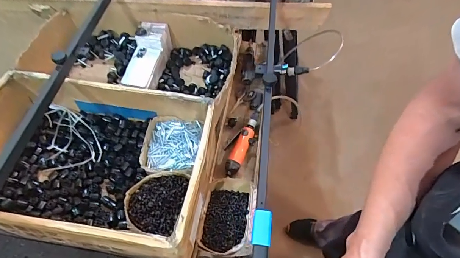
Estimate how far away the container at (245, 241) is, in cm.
68.2
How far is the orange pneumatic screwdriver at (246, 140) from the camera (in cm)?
87.0
